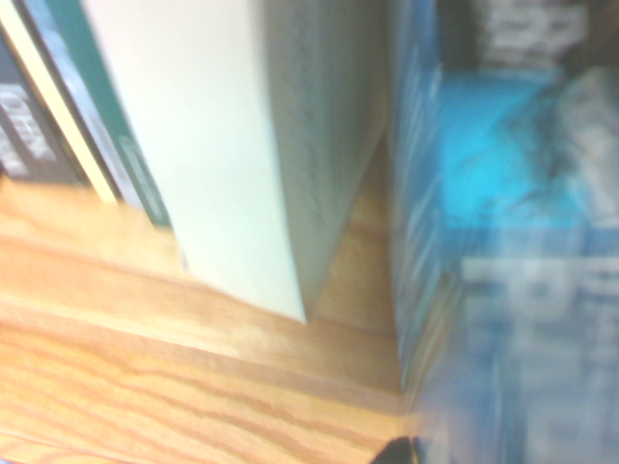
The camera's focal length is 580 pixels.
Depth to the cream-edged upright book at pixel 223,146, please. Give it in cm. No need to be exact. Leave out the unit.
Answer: 13
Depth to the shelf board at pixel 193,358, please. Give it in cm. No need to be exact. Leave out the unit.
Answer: 18
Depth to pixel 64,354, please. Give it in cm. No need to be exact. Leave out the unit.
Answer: 50
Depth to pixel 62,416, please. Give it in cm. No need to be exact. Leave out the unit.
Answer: 48
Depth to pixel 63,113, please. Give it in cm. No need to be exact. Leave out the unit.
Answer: 16
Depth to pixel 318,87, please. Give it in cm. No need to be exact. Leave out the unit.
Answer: 14
